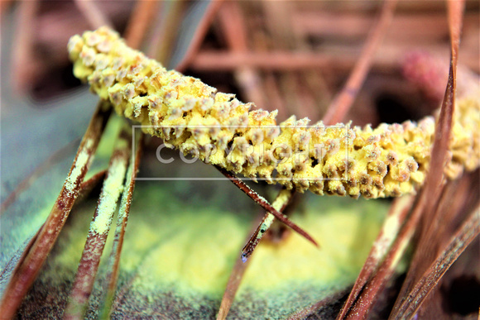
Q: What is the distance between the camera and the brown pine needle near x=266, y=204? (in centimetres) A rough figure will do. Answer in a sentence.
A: The brown pine needle near x=266, y=204 appears at a camera distance of 6 centimetres.
